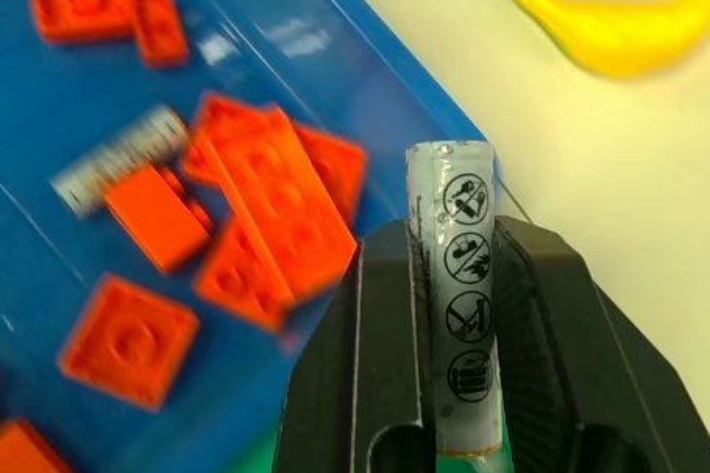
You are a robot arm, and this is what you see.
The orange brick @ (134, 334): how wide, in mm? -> The real width of the orange brick @ (134, 334) is roughly 34 mm.
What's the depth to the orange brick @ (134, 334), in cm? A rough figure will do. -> The z-distance from the camera to the orange brick @ (134, 334) is 19 cm.
